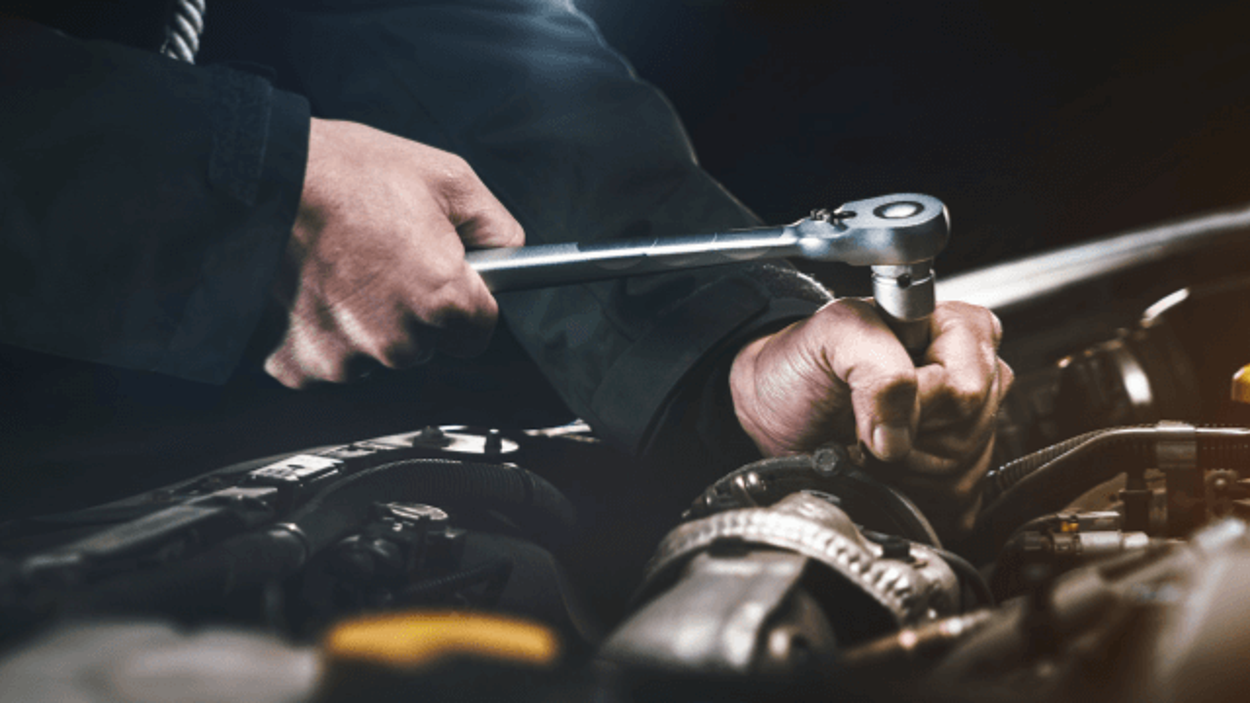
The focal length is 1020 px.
What's the straight distance from the metal tool at (813, 237) over to point (354, 582)? Tell me briefly. Answer: Roughly 232 mm in a straight line.
Point (264, 235) and point (67, 161): distance? Tell me briefly. Answer: roughly 79 mm
Is the metal tool nearer than 320 mm to the camera or not? Answer: nope
